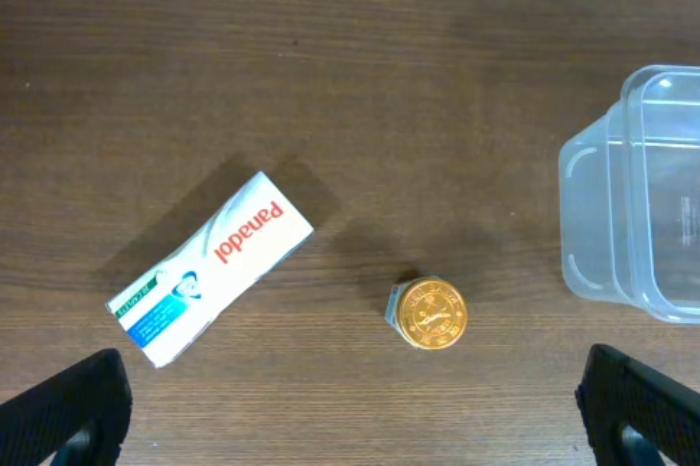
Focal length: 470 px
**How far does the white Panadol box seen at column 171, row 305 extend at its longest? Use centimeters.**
I'd say 11.9 centimeters.

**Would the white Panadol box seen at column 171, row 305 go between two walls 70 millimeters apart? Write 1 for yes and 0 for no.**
1

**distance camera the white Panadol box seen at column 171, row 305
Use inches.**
Looks like 10.7 inches.

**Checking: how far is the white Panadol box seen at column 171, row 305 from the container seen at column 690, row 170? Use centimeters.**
Around 36.9 centimeters, point to point.

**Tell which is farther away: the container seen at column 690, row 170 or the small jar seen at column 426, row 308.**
The container, I'd say.

